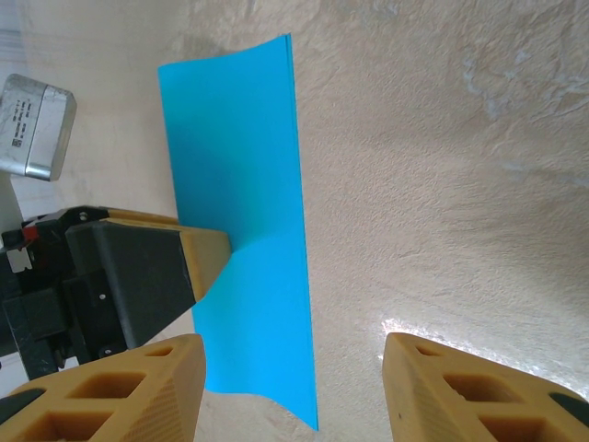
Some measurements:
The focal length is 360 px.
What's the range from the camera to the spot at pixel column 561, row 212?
3.7 in.
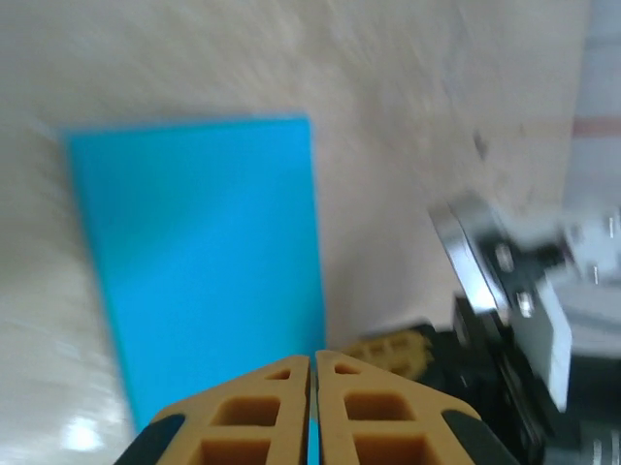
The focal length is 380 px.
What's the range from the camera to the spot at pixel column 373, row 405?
2.9 in.
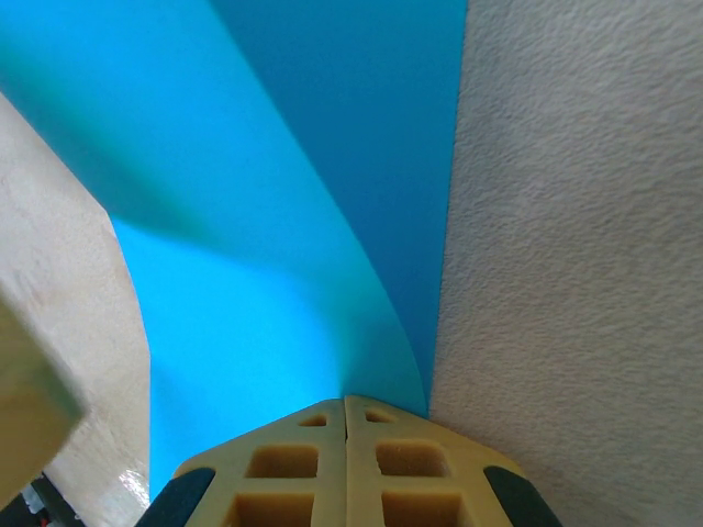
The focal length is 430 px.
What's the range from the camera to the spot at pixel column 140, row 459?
7.9 in.
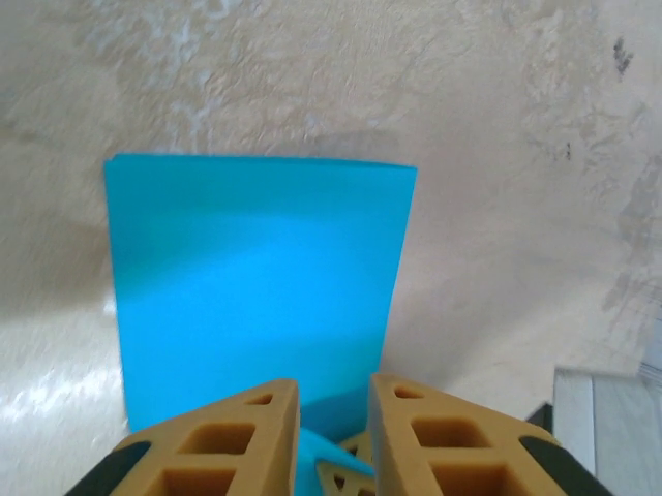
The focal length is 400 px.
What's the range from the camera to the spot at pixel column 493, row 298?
9.3 in.
